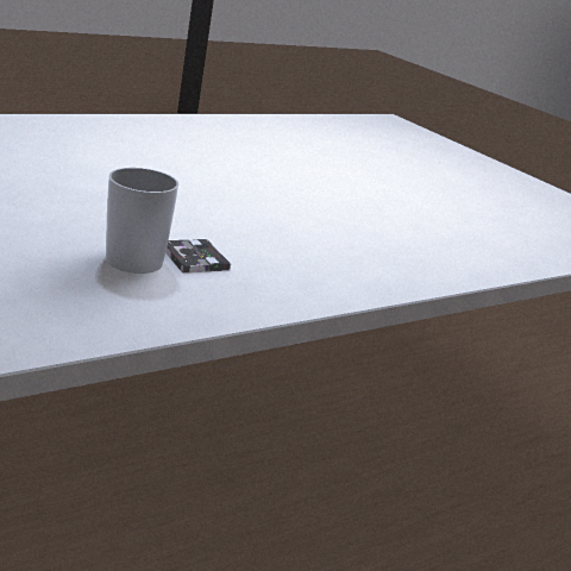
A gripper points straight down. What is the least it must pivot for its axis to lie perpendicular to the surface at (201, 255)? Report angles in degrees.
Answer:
1°
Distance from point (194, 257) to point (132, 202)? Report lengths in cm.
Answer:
12.3 cm
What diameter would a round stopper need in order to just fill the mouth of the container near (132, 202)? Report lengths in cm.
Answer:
7.5 cm
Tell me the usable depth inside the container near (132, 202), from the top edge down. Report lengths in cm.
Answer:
10.0 cm
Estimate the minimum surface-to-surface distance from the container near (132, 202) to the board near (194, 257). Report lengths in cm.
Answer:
1.1 cm
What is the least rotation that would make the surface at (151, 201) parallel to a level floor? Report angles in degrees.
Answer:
88°
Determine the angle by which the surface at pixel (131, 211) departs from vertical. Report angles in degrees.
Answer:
2°
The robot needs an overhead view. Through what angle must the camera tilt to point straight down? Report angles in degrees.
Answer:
65°
